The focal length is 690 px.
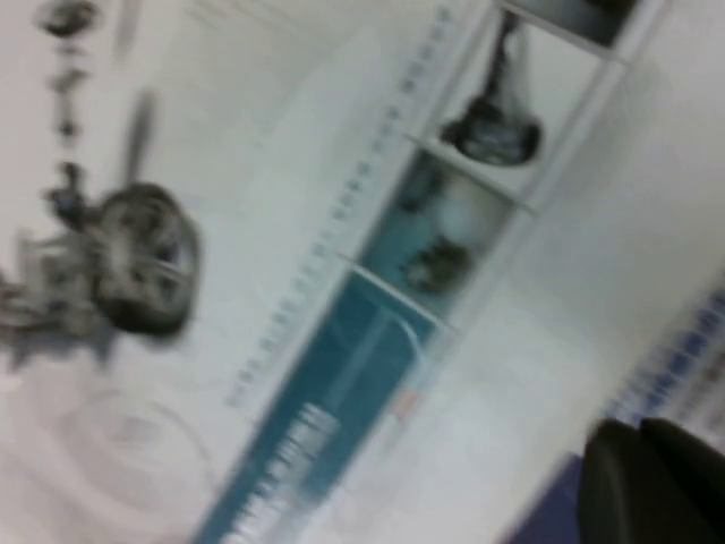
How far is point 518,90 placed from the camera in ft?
0.485

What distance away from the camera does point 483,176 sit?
151 millimetres

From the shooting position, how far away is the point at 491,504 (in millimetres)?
157

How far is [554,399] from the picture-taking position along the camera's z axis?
151mm

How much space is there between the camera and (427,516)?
162 mm

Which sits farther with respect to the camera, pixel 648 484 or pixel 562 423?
pixel 562 423

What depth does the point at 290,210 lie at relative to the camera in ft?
0.536

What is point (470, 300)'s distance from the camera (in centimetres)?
15.4

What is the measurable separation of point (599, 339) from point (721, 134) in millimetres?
48

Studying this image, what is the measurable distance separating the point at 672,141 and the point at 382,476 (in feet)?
0.319

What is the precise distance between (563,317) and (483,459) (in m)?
0.037

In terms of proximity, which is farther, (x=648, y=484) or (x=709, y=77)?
(x=709, y=77)

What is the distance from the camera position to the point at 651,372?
14.6 cm

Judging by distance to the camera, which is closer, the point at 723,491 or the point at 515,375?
the point at 723,491

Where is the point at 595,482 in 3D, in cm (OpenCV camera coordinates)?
(3.7, 3.1, 11.0)

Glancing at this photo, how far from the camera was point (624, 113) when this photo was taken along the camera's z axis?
143 mm

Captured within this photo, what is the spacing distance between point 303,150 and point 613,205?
70 millimetres

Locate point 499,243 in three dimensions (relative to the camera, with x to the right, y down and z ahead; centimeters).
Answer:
(3.0, -1.0, 15.1)

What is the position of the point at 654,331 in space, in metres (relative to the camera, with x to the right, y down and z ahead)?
(0.061, 0.009, 0.145)
